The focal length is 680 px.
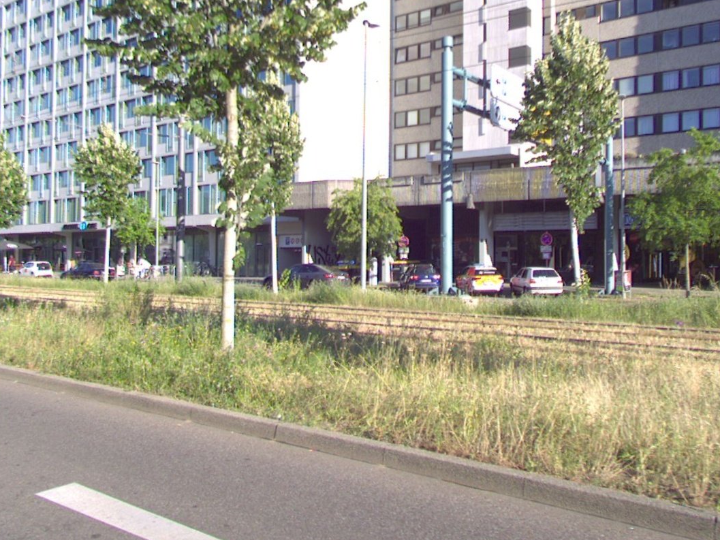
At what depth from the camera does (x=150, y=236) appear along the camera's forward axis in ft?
168

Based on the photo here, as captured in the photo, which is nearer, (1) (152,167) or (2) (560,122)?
(2) (560,122)

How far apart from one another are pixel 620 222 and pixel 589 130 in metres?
20.4

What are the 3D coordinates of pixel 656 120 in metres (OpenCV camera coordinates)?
(20.05, -9.85, 45.88)

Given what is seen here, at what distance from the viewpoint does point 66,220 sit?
6889cm

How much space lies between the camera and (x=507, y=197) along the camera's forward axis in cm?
3840

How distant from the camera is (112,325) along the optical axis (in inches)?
394

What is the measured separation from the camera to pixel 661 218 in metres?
28.0

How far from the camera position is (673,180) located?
94.3 ft

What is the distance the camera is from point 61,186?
230ft

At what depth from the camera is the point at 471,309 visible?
55.5 feet

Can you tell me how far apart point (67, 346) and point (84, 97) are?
212ft

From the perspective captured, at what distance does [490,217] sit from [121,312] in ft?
106

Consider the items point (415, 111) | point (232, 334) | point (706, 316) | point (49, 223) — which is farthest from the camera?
point (49, 223)

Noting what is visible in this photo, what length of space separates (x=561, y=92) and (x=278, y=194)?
9.55 meters

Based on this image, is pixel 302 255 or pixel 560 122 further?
pixel 302 255

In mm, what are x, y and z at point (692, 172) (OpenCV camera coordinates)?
(13383, -3831, 27378)

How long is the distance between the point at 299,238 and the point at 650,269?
25110 millimetres

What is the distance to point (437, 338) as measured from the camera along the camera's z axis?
36.5 feet

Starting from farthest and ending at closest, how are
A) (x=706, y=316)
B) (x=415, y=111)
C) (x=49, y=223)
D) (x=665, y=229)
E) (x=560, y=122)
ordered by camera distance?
1. (x=49, y=223)
2. (x=415, y=111)
3. (x=665, y=229)
4. (x=560, y=122)
5. (x=706, y=316)

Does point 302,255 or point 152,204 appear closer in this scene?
point 302,255

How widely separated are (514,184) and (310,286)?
2040 cm

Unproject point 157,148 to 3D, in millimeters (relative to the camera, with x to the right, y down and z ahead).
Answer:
(-18001, -10504, 59638)
